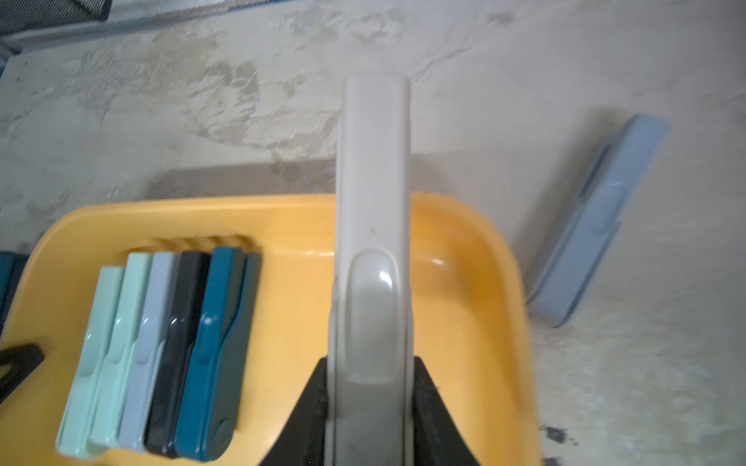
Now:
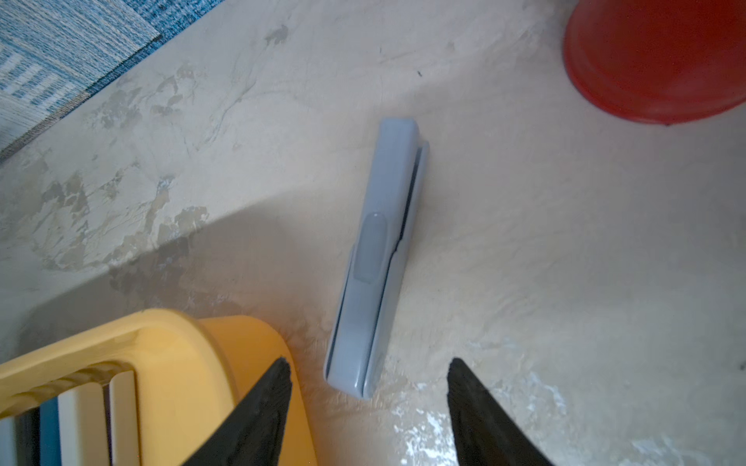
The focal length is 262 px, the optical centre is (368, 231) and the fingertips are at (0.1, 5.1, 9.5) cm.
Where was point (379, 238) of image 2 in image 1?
[615, 204]
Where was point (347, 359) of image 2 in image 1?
[560, 290]
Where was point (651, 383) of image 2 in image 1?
out of view
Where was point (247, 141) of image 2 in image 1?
[451, 93]
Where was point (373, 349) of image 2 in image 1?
[585, 291]
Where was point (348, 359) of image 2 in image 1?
[561, 290]
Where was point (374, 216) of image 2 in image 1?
[614, 186]
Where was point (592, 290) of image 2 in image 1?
out of view
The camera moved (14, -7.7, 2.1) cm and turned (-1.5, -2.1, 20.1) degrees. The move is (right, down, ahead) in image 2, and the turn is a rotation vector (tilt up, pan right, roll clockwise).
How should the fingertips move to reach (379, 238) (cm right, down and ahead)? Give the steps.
Same point in image 1: (615, 204)
Lens distortion: small
Without the rotation = (615, 204) rotated by (1.5, 2.1, -20.1) degrees = (609, 107)
Disparity in x = 609 - 379 = 230 px
Pixels from centre = 609 - 368 = 241 px
Depth = (focal length * move right - pixels from centre * move ahead) / disparity = (262 * 14 - 241 * 2.1) / 230 = (3668 - 506.1) / 230 = 3161.9 / 230 = 13.7 cm
Right of the camera = (x - centre x) * depth / focal length = (379 - 368) * 13.7 / 262 = 0.6 cm
Down from the camera = (y - centre y) * depth / focal length = (238 - 231) * 13.7 / 262 = 0.4 cm
Offset = (right, down, depth) - fingertips = (0.6, 0.4, 13.7) - (0.1, 5.1, 9.5) = (0.5, -4.7, 4.2) cm
Would closing now pinch that exact spot? no
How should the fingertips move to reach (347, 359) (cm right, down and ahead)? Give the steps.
Same point in image 1: (560, 290)
Lens distortion: small
Without the rotation = (560, 290) rotated by (1.5, 2.1, -20.1) degrees = (582, 212)
Disparity in x = 582 - 347 = 235 px
Pixels from centre = 582 - 368 = 214 px
Depth = (focal length * move right - pixels from centre * move ahead) / disparity = (262 * 14 - 214 * 2.1) / 235 = (3668 - 449.4) / 235 = 3218.6 / 235 = 13.7 cm
Right of the camera: about -1.1 cm
Down from the camera: about 6.3 cm
Offset = (right, down, depth) - fingertips = (-1.1, 6.3, 13.7) - (0.1, 5.1, 9.5) = (-1.2, 1.2, 4.2) cm
Would closing now pinch that exact spot? no
